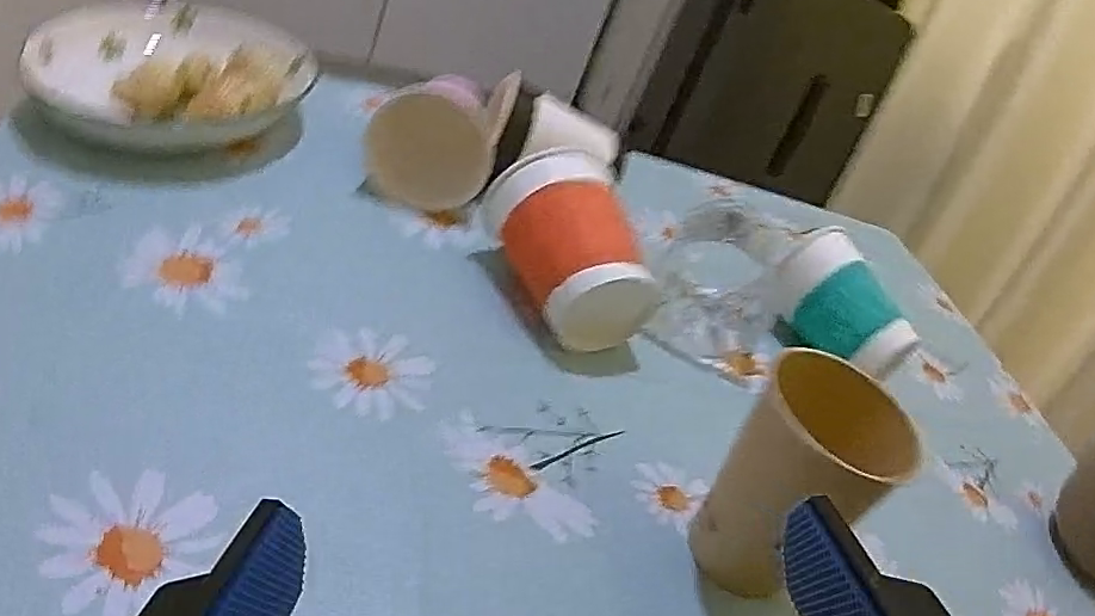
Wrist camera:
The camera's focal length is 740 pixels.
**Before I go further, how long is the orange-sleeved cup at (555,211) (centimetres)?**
11.0 centimetres

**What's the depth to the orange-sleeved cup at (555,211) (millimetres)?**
373 millimetres

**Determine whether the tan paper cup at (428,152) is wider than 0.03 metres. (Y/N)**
Y

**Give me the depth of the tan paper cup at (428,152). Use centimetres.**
41.6 centimetres

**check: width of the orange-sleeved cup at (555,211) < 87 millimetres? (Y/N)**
Y

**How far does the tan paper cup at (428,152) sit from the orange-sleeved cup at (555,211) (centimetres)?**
9.5 centimetres

